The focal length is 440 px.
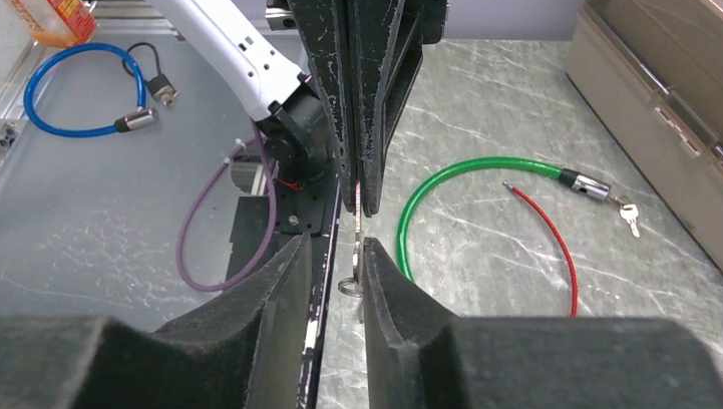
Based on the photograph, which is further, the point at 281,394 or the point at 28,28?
the point at 28,28

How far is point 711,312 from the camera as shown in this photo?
1.573 ft

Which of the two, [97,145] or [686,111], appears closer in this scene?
[686,111]

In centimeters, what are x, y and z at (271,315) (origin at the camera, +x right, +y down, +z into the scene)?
(-1.7, 2.1, 8.1)

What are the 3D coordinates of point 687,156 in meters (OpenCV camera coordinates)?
(0.349, -0.051, 0.468)

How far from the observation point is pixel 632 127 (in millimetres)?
539

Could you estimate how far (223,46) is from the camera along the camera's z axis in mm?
418

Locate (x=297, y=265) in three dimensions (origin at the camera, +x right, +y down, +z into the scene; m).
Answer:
(-0.017, 0.016, 0.115)

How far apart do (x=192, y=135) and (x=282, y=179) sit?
17.2 cm

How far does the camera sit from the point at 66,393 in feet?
0.098

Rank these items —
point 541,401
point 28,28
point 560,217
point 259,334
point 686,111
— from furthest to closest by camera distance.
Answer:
point 28,28 > point 560,217 > point 686,111 > point 259,334 > point 541,401

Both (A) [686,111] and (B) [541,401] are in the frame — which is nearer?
(B) [541,401]

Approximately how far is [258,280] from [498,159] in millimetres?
518

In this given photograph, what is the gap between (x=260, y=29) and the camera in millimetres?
725

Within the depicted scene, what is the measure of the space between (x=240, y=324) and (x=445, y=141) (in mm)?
554

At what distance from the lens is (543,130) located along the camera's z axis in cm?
60.0

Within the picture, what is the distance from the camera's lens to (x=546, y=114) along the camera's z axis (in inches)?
24.08

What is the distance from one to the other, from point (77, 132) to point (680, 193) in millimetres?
807

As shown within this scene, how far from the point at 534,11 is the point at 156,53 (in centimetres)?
61.5

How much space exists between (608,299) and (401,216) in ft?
0.818

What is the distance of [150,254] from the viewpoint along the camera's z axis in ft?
1.780

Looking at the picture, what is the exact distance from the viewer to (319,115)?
0.471 meters

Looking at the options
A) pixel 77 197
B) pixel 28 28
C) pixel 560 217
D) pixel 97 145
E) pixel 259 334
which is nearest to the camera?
pixel 259 334
